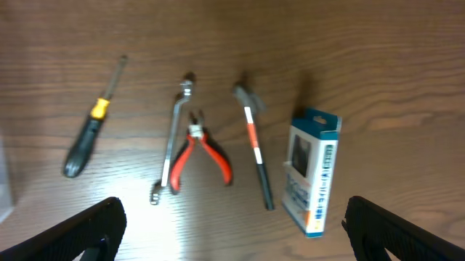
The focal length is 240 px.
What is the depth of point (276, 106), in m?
0.312
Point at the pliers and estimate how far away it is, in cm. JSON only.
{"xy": [197, 133], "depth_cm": 29.0}
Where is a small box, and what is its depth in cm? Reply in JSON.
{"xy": [314, 135], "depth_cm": 26.2}
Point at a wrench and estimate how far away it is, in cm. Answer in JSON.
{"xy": [187, 83], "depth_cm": 27.3}
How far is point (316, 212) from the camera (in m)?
0.273
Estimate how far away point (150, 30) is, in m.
0.262
